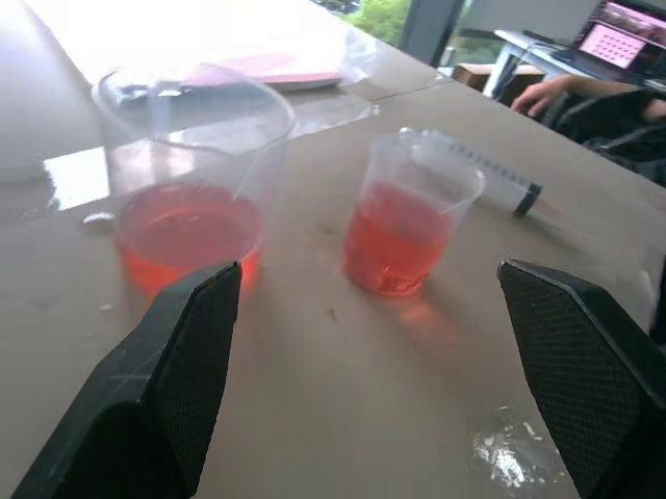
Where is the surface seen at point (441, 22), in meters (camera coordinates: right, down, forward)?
(0.272, -0.577, 1.024)

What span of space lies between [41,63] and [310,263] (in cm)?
35.6

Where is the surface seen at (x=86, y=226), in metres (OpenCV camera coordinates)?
(-0.156, -0.016, 0.259)

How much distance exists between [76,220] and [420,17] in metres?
1.015

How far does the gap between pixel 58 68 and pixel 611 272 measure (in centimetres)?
57.3

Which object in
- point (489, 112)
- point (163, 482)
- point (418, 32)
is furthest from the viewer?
point (418, 32)

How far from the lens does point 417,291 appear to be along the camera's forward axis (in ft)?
0.972

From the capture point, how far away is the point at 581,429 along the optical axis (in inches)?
2.73

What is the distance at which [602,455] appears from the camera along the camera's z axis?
0.211ft

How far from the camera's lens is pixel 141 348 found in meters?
0.062

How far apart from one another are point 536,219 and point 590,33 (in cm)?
100.7

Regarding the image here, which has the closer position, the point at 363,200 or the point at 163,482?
the point at 163,482

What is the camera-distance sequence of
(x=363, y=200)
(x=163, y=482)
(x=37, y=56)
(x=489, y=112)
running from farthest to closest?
(x=489, y=112), (x=37, y=56), (x=363, y=200), (x=163, y=482)

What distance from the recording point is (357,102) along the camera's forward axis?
0.515 metres

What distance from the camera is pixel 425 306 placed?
0.287m

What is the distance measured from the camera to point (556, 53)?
100.9 cm

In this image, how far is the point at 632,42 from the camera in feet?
3.595

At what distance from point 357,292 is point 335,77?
1.139 ft

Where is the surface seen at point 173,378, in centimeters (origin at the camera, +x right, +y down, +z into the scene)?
(-2.4, 1.9, 6.1)

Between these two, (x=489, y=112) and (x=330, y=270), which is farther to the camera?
(x=489, y=112)

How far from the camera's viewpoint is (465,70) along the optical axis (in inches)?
41.30

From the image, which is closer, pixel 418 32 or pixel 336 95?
pixel 336 95
